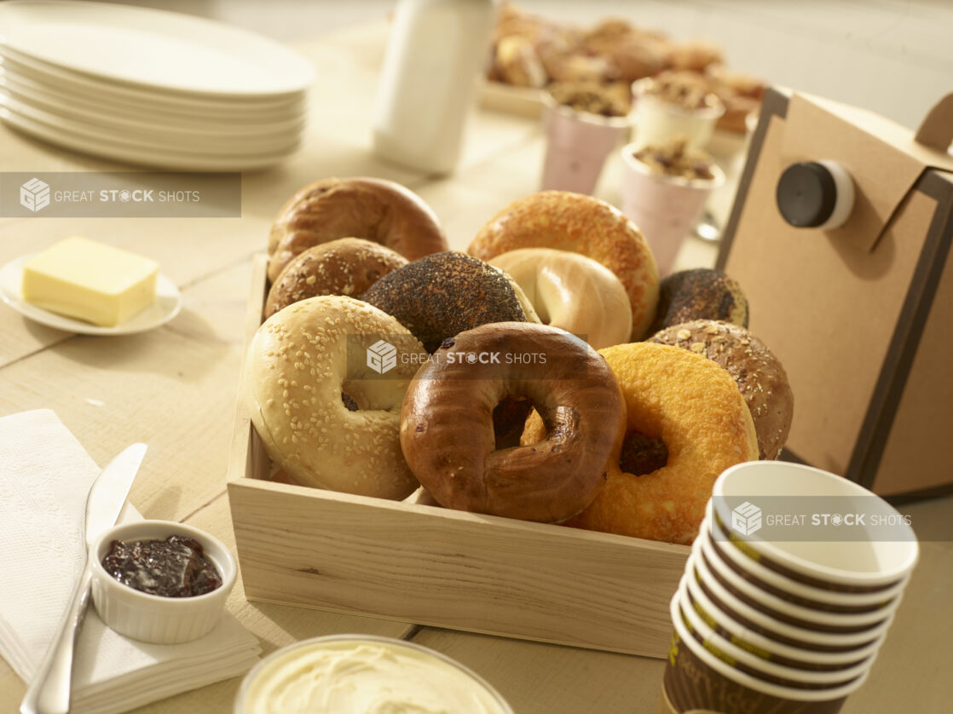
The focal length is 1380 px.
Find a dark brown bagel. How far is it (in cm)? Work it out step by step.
Location: (469, 422)
Endpoints: (401, 426), (623, 418)
Span in the image = √((623 - 401)² + (426 - 418)²) = 222 px
Physical span ≈ 10.9 cm
Depth = focal length × physical span / span in the image = 1380 × 10.9 / 222 = 67.8 cm
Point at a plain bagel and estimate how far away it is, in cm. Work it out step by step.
Location: (332, 394)
Endpoints: (303, 301), (364, 495)
Span in the image = √((364 - 303)² + (495 - 301)²) = 203 px
Physical span ≈ 10.5 cm
Depth = focal length × physical span / span in the image = 1380 × 10.5 / 203 = 71.4 cm
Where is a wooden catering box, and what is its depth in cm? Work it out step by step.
Location: (441, 561)
Endpoints: (232, 503), (670, 622)
Span in the image = √((670 - 232)² + (622 - 503)²) = 454 px
Physical span ≈ 22.3 cm
Depth = focal length × physical span / span in the image = 1380 × 22.3 / 454 = 67.8 cm
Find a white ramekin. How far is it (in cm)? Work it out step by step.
Location: (158, 608)
Endpoints: (94, 578), (225, 599)
Span in the image = √((225 - 94)² + (599 - 578)²) = 133 px
Physical span ≈ 6.1 cm
Depth = focal length × physical span / span in the image = 1380 × 6.1 / 133 = 63.3 cm
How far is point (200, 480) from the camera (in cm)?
78.0
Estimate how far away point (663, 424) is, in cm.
70.7
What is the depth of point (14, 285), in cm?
90.3
